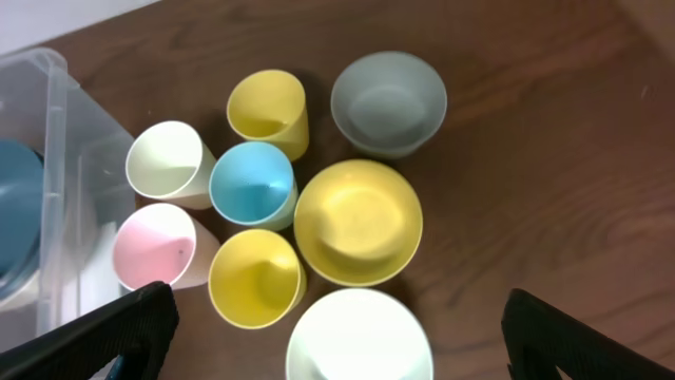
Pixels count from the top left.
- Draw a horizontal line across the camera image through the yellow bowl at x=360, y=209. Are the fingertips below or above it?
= Below.
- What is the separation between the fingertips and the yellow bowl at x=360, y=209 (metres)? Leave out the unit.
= 0.273
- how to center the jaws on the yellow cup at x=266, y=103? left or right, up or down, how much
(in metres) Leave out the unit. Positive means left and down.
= (0.076, -0.001)
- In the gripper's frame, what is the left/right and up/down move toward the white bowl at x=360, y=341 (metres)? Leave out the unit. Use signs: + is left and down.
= (-0.023, 0.195)
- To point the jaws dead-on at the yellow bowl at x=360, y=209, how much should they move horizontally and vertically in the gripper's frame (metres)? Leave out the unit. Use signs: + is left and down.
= (-0.026, 0.101)
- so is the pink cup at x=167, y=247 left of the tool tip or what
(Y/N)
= Y.
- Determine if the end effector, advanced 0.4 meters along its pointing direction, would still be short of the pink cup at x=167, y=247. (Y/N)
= N.
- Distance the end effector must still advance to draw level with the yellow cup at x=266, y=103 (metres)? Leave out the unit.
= 0.302
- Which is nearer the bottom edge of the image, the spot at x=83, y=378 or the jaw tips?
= The spot at x=83, y=378.
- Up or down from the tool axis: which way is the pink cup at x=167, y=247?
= down
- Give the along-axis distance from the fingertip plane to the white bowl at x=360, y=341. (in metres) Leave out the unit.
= 0.162
